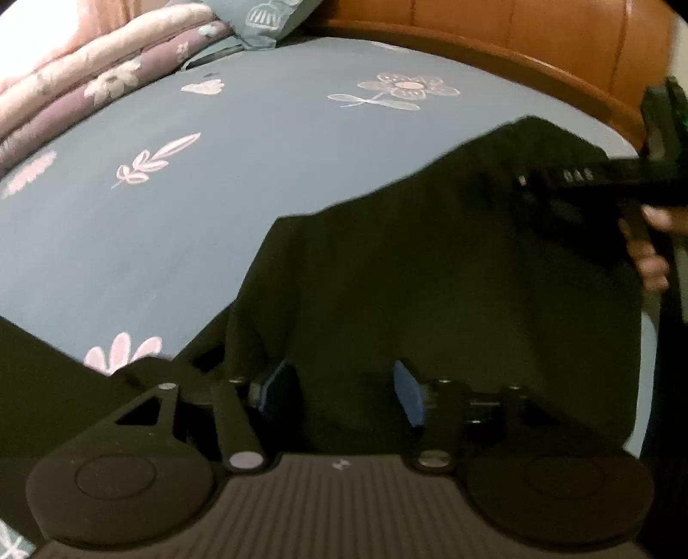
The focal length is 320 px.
Question: How far does the dark garment at (430, 280) lie from the point of view of this shot? Round it.
Answer: 17 cm.

Question: Compute the depth of the blue flowered bed sheet at (193, 224) in camera coordinates. Round it.
Answer: 24 cm.

Question: Would the point at (390, 251) be farther from the viewpoint than the point at (225, 163)? Write 1 for yes and 0 for no.
Answer: 0

Question: the depth at the point at (479, 243)? Round it.
Answer: 19 cm.

